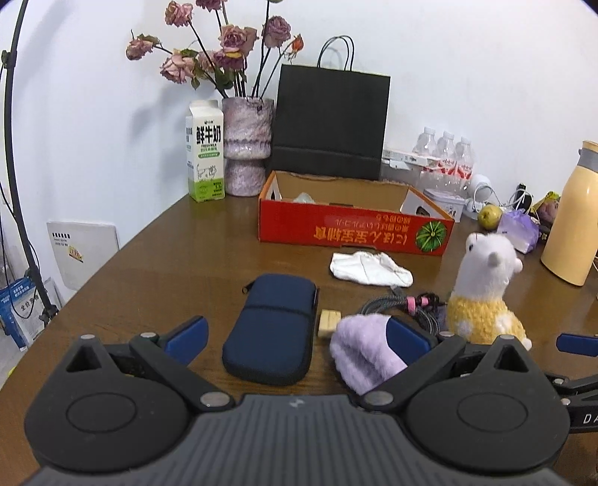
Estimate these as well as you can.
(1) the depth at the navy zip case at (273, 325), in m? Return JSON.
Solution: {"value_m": 0.239}
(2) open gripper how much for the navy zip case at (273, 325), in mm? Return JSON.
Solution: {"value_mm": 70}
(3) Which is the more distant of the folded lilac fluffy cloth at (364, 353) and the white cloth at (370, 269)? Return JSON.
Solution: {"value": "white cloth"}
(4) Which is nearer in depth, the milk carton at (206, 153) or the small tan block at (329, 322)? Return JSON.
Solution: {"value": "small tan block"}
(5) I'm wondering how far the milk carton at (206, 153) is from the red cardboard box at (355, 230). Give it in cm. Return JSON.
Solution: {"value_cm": 37.1}
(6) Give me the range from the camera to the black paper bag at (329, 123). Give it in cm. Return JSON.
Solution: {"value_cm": 58.1}
